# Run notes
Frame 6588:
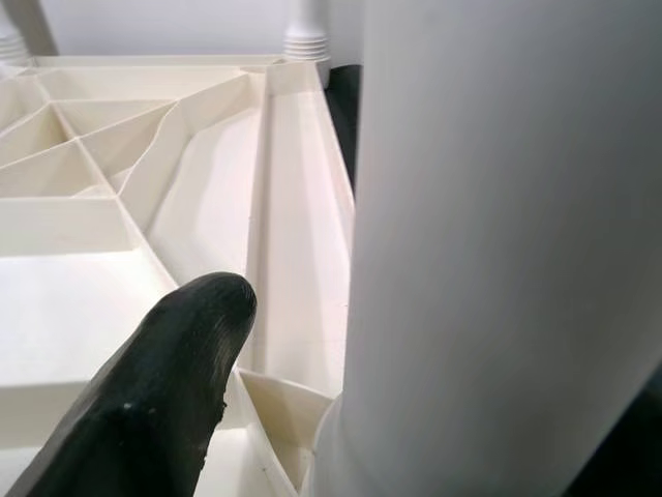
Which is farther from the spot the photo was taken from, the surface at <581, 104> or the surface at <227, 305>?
The surface at <227, 305>.
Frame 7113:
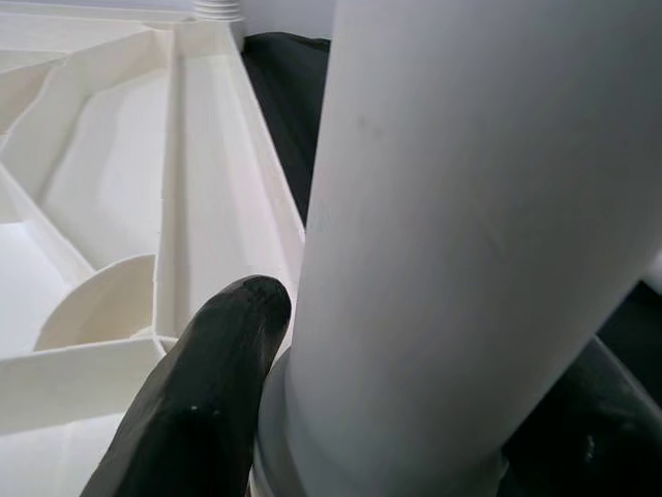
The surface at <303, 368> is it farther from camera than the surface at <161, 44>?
No.
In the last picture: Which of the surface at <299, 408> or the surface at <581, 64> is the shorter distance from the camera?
The surface at <581, 64>.
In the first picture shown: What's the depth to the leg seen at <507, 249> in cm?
Approximately 5.5 centimeters.
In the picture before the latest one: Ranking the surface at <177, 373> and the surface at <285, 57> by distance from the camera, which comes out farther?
The surface at <285, 57>.
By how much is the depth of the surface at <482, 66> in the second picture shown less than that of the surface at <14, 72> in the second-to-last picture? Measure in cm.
36.7 centimeters.
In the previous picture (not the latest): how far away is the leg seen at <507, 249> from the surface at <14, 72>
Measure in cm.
Approximately 51.6 centimeters.
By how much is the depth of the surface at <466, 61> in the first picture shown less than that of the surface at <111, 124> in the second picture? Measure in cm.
26.2 centimeters.
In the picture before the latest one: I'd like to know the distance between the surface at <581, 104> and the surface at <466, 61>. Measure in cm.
Approximately 2.0 centimeters.
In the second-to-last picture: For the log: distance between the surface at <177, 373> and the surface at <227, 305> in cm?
Approximately 2.1 centimeters.
